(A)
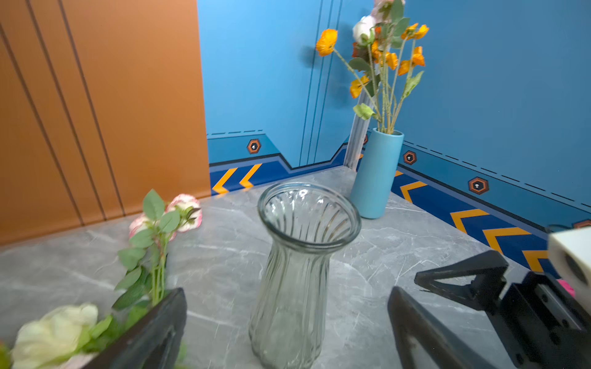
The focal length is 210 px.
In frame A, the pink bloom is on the left.
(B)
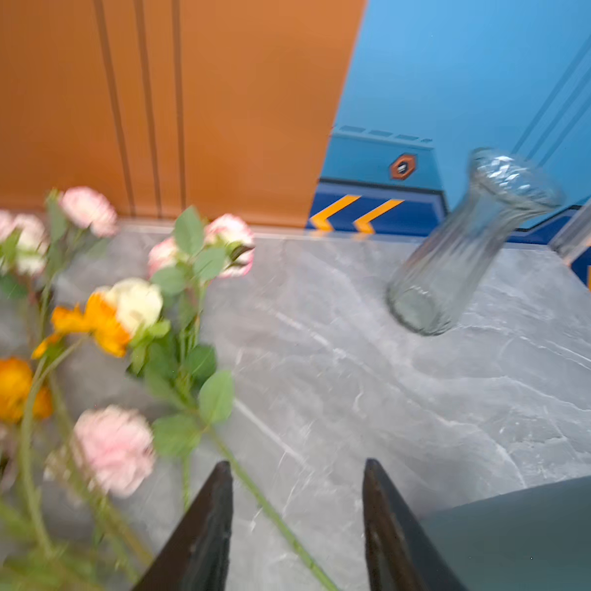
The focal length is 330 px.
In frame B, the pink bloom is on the left.
